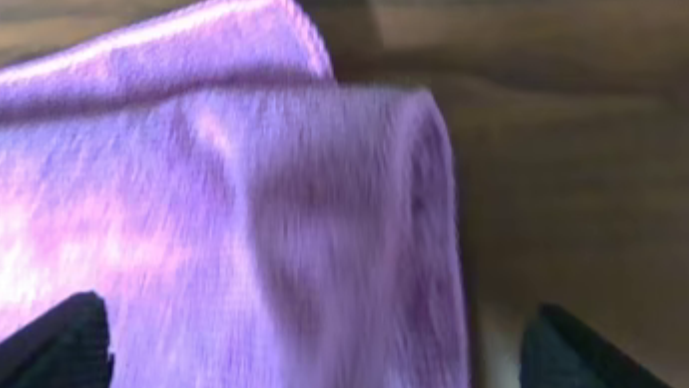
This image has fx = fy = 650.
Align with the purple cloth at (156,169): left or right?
Left.
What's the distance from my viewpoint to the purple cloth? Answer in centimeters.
14.3 cm.
